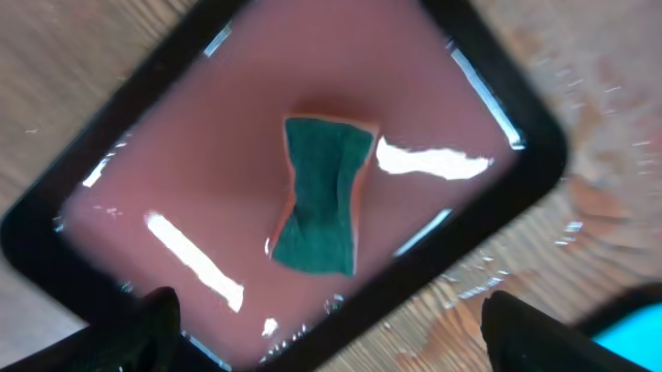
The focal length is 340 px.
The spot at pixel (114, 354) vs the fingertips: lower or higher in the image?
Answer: lower
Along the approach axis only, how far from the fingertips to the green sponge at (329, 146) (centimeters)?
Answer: 9.9 centimeters
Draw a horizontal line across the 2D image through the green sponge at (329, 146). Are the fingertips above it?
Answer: no
